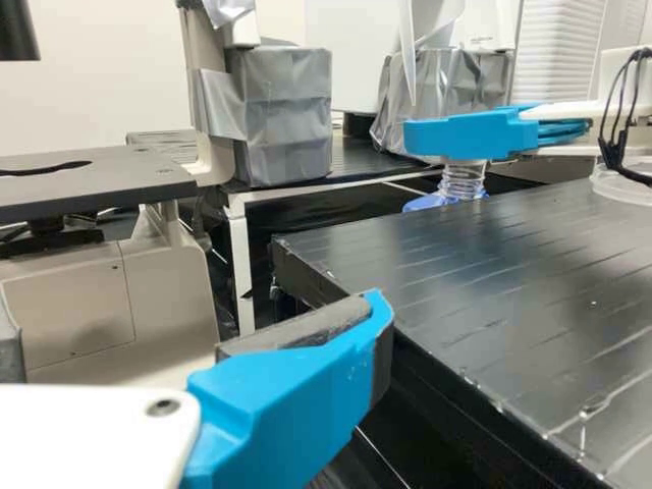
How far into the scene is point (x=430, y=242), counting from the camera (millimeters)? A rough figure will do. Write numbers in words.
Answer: two hundred sixty-five millimetres
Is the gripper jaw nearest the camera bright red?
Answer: No, the nearest gripper jaw is blue with a dark grey pad.
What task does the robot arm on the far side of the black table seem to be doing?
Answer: It seems to be gripping or moving a clear plastic bottle by its upper part.
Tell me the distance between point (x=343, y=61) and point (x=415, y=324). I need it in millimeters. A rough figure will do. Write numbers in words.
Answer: five hundred fifty-five millimetres
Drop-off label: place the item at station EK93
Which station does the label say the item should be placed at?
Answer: Station EK93
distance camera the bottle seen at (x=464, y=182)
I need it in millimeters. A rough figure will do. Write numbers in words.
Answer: three hundred seventy-three millimetres
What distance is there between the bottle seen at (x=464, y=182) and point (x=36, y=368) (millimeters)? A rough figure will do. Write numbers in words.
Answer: three hundred sixty millimetres
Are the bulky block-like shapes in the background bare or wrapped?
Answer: Wrapped in silvery-grey covering
